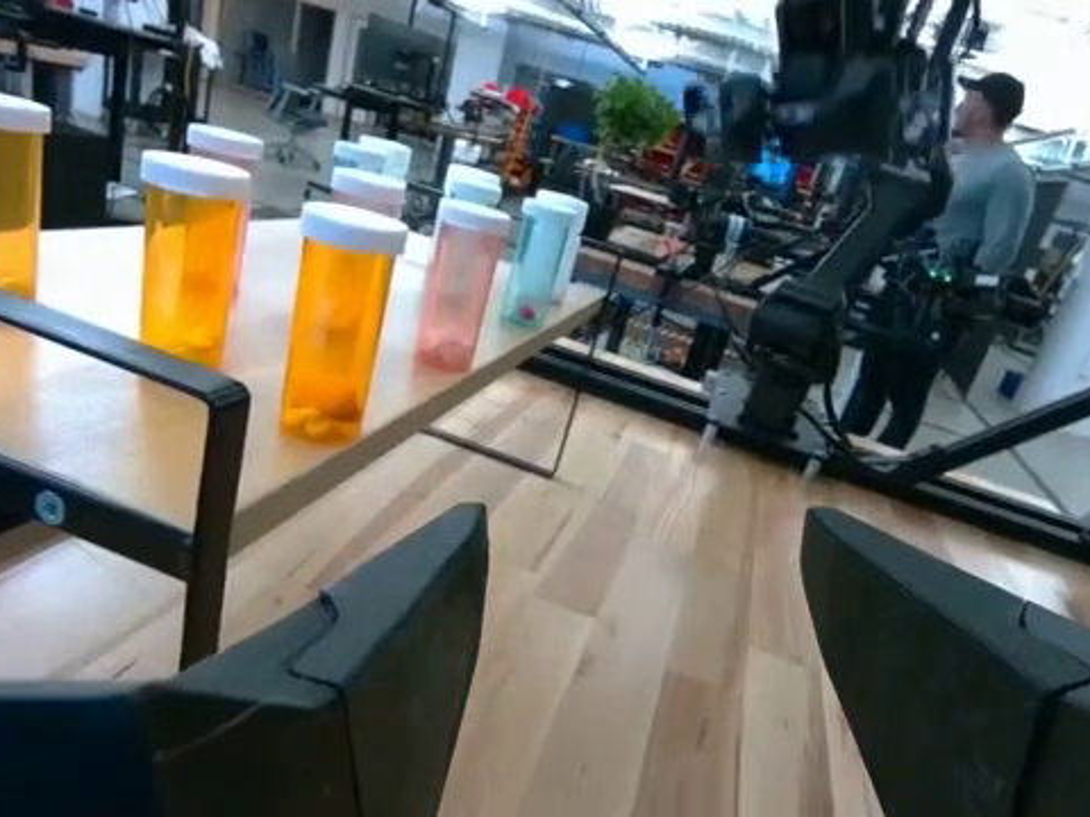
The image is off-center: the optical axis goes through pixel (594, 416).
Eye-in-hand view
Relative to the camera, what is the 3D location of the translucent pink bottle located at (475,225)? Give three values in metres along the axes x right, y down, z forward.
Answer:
-0.041, -0.067, 0.259
